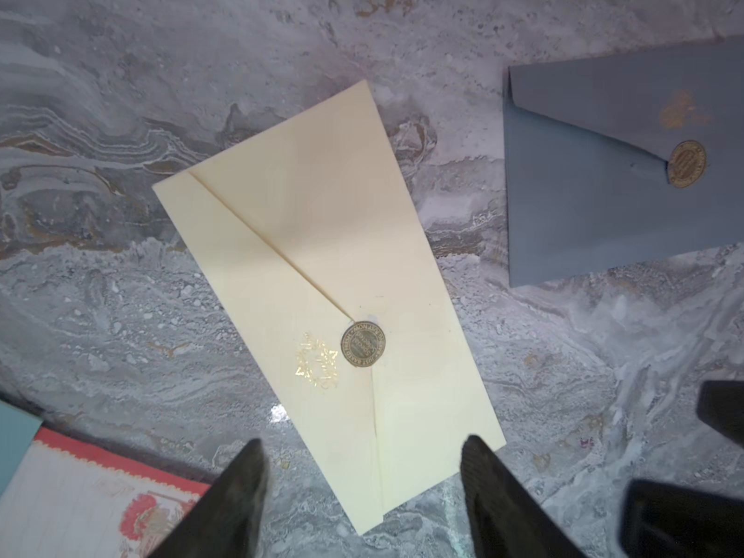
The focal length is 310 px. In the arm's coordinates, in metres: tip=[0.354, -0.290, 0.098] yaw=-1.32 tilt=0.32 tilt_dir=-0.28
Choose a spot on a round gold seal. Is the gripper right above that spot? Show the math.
Round gold seal: pixel (364, 335)
Spot straight below the gripper: (341, 341)
Offset right in the image ≈ 0.014 m
Offset up in the image ≈ 0.002 m
Image right, in the arm's axes = (cos(yaw), sin(yaw)) = (cos(-1.32), sin(-1.32)) = (0.248, -0.969)
Image up, in the arm's axes = (-sin(yaw), cos(yaw)) = (0.969, 0.248)
Move = offset right × image right + offset up × image up = 0.014 × (0.248, -0.969) + 0.002 × (0.969, 0.248) = (0.005, -0.013) m
Goal = tip + move = (0.354, -0.290) + (0.005, -0.013) = (0.359, -0.303) m
Distance to move = √(0.005² + (-0.013)²) = 0.014 m
Lined up (within 0.02 m)? 0.014 < 0.02, so yes
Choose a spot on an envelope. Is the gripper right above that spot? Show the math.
Envelope: pixel (293, 214)
Spot straight below the gripper: (341, 341)
Offset right in the image ≈ -0.022 m
Offset up in the image ≈ 0.066 m
Image right, in the arm's axes = (cos(yaw), sin(yaw)) = (cos(-1.32), sin(-1.32)) = (0.248, -0.969)
Image up, in the arm's axes = (-sin(yaw), cos(yaw)) = (0.969, 0.248)
Move = offset right × image right + offset up × image up = -0.022 × (0.248, -0.969) + 0.066 × (0.969, 0.248) = (0.058, 0.038) m
Goal = tip + move = (0.354, -0.290) + (0.058, 0.038) = (0.412, -0.252) m
Distance to move = √(0.058² + 0.038²) = 0.069 m
Lined up (within 0.02 m)? 0.069 ≥ 0.02, so no
